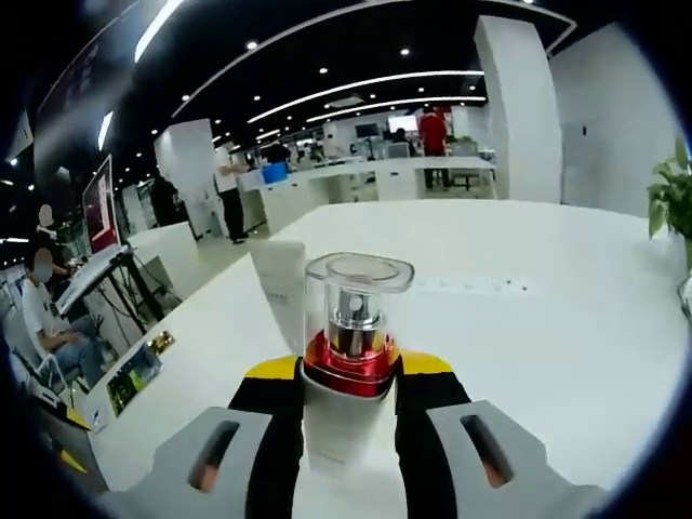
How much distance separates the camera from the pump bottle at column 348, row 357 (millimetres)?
81 millimetres
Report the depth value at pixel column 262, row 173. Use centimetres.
282.3 centimetres
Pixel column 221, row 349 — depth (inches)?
11.9 inches
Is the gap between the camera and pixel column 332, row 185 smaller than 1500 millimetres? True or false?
False
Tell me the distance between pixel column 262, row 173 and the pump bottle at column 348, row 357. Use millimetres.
3197 millimetres
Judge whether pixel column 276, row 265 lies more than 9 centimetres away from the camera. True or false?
True
